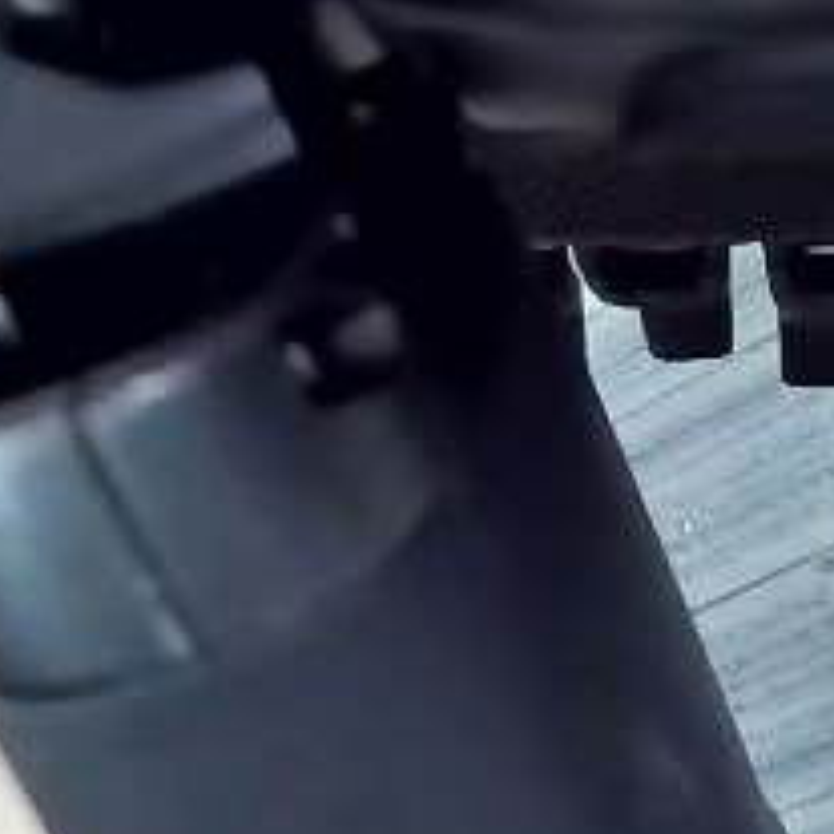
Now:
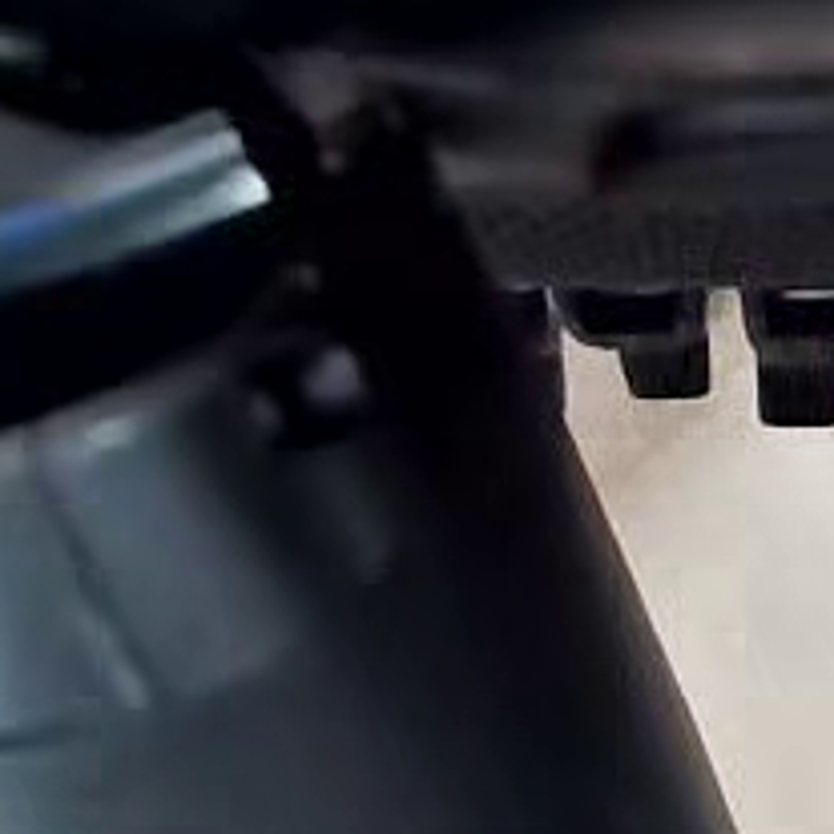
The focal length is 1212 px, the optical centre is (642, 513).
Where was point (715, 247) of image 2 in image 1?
on the gripper
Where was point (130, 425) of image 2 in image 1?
moved
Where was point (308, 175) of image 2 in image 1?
on the gripper
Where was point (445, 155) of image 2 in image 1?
on the gripper
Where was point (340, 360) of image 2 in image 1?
on the gripper
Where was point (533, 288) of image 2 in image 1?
on the gripper
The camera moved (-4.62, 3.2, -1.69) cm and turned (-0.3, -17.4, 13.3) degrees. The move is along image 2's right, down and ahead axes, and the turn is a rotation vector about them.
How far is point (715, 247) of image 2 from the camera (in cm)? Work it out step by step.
In image 1: it moves with the camera, so can't triangulate
Estimated depth ≈ 7.8 cm
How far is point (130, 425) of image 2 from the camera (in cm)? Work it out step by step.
In image 1: it moved, so can't triangulate
Estimated depth ≈ 4.9 cm
